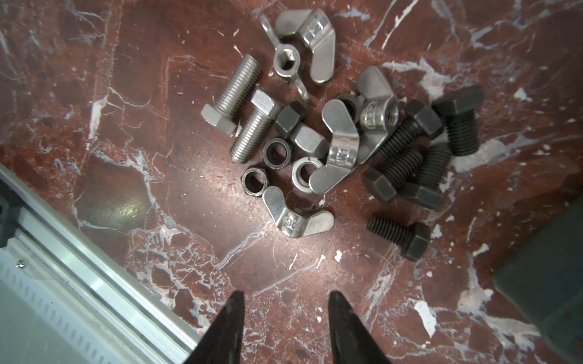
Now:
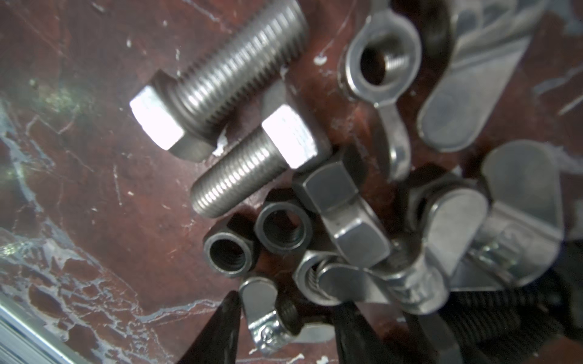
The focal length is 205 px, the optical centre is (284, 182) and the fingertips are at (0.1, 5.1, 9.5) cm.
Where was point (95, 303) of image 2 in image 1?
[189, 265]
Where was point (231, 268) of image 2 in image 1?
[257, 191]
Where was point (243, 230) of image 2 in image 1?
[259, 165]
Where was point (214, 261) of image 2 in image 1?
[248, 188]
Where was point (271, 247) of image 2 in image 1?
[274, 167]
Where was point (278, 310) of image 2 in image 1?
[289, 207]
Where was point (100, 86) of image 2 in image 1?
[182, 126]
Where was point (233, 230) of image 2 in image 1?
[254, 166]
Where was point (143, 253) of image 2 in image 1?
[212, 213]
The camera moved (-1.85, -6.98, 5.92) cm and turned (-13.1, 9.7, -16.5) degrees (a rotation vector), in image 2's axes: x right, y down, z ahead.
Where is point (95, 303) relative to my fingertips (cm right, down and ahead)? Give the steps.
In image 1: (189, 265)
Lens distortion: small
Without the rotation = (189, 265) rotated by (13.1, -9.7, 16.5) degrees = (135, 184)
Disparity in y = 184 - 303 = -119 px
Pixels from centre = 184 - 182 = 2 px
Depth = (focal length · move down - pixels from centre · move ahead) / disparity = (205 · (-6.98) - 2 · 5.92) / (-119) = (-1430.9 - 11.84) / (-119) = -1442.74 / (-119) = 12.1 cm
Right of the camera ≈ -11.2 cm
Down from the camera ≈ 6.7 cm
From the fingertips = (right, down, depth) - fingertips = (-11.2, 6.7, 12.1) - (0.1, 5.1, 9.5) = (-11.3, 1.6, 2.6) cm
Between the fingers? no
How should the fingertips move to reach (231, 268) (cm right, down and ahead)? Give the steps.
In image 1: (257, 191)
Lens distortion: small
Without the rotation = (257, 191) rotated by (13.1, -9.7, 16.5) degrees = (225, 130)
Disparity in y = 130 - 268 = -138 px
Pixels from centre = 130 - 182 = -52 px
Depth = (focal length · move down - pixels from centre · move ahead) / disparity = (205 · (-6.98) - (-52) · 5.92) / (-138) = (-1430.9 - (-307.84)) / (-138) = -1123.06 / (-138) = 8.1 cm
Right of the camera ≈ -2.1 cm
Down from the camera ≈ 3.2 cm
From the fingertips = (right, down, depth) - fingertips = (-2.1, 3.2, 8.1) - (0.1, 5.1, 9.5) = (-2.2, -1.9, -1.4) cm
Between the fingers? no
